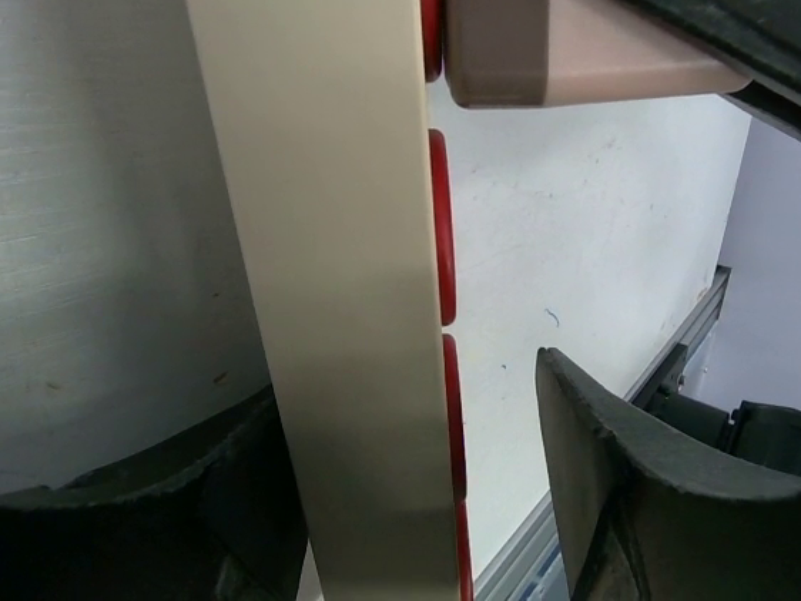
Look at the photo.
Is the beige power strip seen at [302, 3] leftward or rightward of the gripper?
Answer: left
